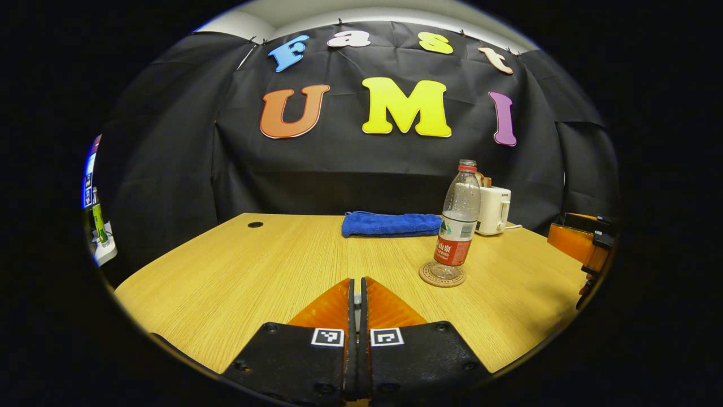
Query: Is it the surface at (386, 130) or the surface at (257, 256) that's farther from the camera?
Result: The surface at (386, 130).
Query: Depth ordering question: the surface at (218, 168) in front of the surface at (447, 251) relative to the camera? Answer yes or no.
Result: No.
Query: How far does the camera sit from the surface at (403, 326) in centimeters?
Result: Around 7.5 centimeters.
Query: What depth does the camera see the surface at (425, 143) at in centimeters?
Result: Around 60.0 centimeters.
Query: Guess how far the surface at (356, 91) is from the lens. [centimeters]
Result: Around 58.3 centimeters.
